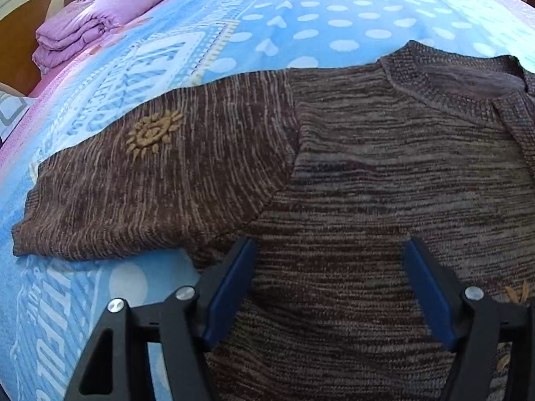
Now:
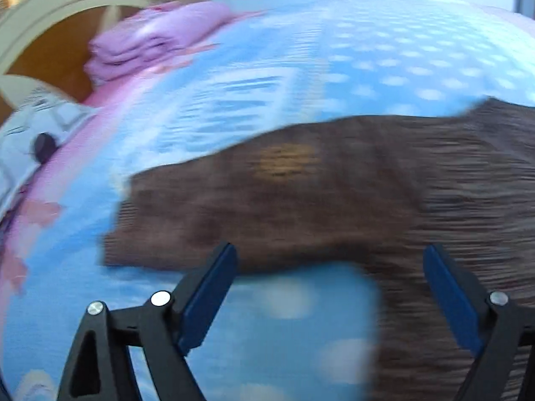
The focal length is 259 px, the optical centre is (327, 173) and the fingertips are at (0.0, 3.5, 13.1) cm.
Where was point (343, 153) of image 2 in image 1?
[214, 116]
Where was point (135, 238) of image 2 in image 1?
[34, 225]
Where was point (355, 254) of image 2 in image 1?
[190, 240]
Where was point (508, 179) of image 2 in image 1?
[429, 139]
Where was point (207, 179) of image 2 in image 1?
[90, 159]
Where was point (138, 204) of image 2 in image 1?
[40, 191]
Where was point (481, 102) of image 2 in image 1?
[402, 48]
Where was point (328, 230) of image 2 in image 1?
[171, 208]
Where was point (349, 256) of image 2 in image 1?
[184, 242]
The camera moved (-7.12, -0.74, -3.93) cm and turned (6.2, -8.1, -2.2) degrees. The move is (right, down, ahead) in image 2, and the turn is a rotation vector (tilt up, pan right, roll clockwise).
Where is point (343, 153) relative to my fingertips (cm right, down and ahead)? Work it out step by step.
Match in image 1: (214, 116)
Lens distortion: too large to triangulate
Estimated depth ≈ 23.1 cm
Right of the camera = (x - centre x) · depth / focal length = (343 - 327) · 23.1 / 259 = 1.4 cm
Down from the camera = (y - centre y) · depth / focal length = (153 - 173) · 23.1 / 259 = -1.8 cm
Offset = (right, down, depth) - fingertips = (1.4, -1.8, 23.1) - (0.0, 3.5, 13.1) = (1.4, -5.3, 10.0) cm
Between the fingers? no
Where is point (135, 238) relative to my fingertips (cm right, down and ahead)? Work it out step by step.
Match in image 1: (34, 225)
Lens distortion: too large to triangulate
Estimated depth ≈ 17.9 cm
Right of the camera ≈ -17.1 cm
Down from the camera ≈ 5.8 cm
Offset = (right, down, depth) - fingertips = (-17.1, 5.8, 17.9) - (0.0, 3.5, 13.1) = (-17.1, 2.3, 4.8) cm
Between the fingers? no
